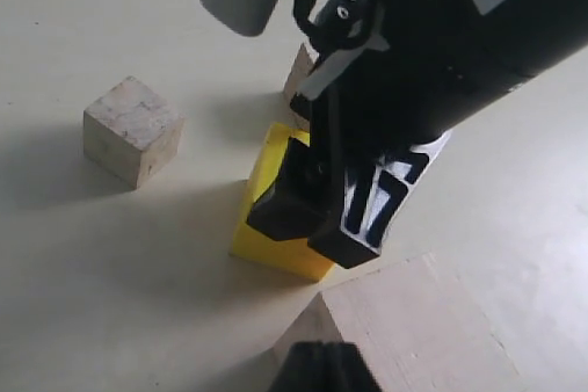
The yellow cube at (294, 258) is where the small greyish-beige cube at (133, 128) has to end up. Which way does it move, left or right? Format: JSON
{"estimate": "right"}
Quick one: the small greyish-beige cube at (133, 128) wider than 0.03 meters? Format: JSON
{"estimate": true}
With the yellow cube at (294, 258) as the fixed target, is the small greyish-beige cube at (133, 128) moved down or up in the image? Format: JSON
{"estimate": "down"}
